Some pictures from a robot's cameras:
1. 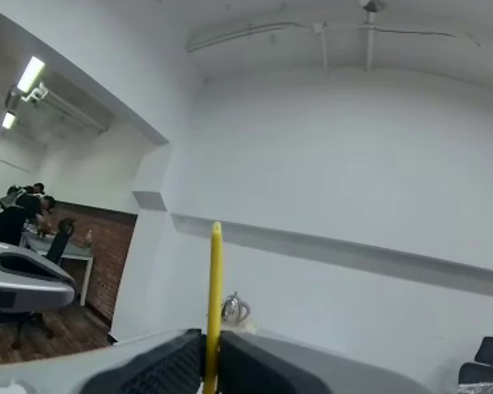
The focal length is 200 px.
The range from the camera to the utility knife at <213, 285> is 10 cm.
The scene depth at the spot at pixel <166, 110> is 156 cm.
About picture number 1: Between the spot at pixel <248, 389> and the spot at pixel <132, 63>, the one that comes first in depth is the spot at pixel <248, 389>.
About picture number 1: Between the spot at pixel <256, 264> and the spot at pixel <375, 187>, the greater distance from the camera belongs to the spot at pixel <256, 264>.
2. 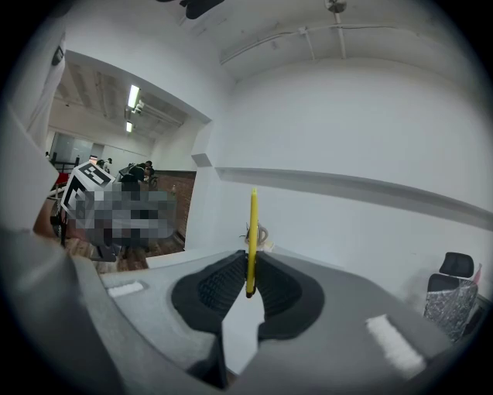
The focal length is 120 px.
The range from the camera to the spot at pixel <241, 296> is 41 cm.
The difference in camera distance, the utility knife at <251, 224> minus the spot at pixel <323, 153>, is -60 cm.
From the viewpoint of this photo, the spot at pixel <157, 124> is 306 cm away.
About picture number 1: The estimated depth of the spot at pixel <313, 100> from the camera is 149 cm.
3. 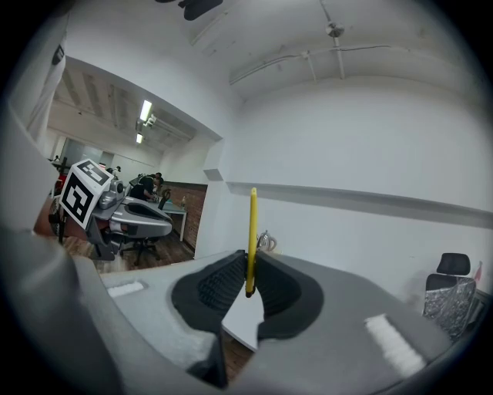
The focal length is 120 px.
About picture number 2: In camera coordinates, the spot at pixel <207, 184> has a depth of 138 cm.
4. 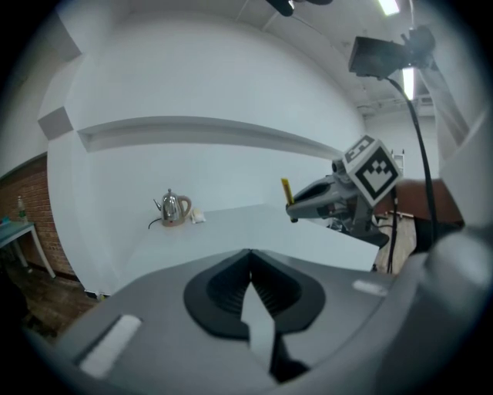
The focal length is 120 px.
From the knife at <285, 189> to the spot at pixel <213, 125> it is 82 cm.
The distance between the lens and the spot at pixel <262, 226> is 64 cm.
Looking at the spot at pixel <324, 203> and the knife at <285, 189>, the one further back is the knife at <285, 189>.
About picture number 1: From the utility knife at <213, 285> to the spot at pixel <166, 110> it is 177 cm.
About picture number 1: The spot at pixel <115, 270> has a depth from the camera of 177 cm.
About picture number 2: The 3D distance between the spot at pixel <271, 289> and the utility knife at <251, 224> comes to 6 cm.
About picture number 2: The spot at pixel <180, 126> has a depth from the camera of 251 cm.
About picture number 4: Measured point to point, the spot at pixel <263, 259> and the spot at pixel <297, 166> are 128 cm apart.
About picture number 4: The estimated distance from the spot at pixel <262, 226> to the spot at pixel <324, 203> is 51 cm.
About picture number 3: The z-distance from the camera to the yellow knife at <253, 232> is 10 cm.
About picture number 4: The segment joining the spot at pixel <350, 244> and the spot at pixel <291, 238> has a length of 27 cm.
